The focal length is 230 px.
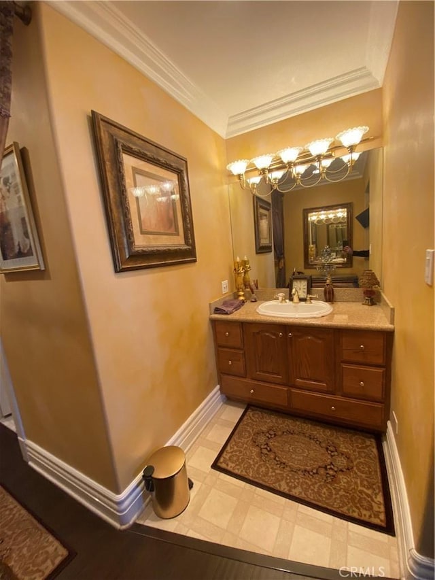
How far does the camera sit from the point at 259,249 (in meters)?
2.29

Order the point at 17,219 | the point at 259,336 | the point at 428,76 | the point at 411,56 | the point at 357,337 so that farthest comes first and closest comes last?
1. the point at 259,336
2. the point at 357,337
3. the point at 17,219
4. the point at 411,56
5. the point at 428,76

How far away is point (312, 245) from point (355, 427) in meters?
1.48

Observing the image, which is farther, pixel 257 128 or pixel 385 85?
pixel 257 128

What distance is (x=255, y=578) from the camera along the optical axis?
0.98 m

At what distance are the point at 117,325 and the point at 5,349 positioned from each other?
3.13 ft

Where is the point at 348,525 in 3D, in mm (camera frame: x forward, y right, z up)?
(1144, 646, -1162)

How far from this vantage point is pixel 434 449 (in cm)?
76

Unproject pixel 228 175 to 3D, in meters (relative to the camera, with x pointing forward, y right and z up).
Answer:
(2.25, 0.11, 1.11)

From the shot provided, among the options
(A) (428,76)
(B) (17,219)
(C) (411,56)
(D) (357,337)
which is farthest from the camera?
(D) (357,337)

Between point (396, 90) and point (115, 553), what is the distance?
273 cm

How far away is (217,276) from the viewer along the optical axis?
2.09 meters

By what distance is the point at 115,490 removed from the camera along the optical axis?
1.21m

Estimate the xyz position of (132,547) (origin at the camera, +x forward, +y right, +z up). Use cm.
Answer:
(112, -41, -125)

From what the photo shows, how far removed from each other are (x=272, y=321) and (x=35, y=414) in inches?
67.1

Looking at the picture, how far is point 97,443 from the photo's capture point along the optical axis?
3.96 ft

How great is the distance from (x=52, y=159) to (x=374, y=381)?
7.05ft

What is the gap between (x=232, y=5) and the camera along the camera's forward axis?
111cm

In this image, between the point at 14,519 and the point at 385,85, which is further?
the point at 385,85

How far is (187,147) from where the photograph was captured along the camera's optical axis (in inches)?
68.3

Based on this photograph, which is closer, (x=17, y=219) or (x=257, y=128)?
(x=17, y=219)

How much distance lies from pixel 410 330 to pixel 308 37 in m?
1.69

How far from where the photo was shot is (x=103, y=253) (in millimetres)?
1133
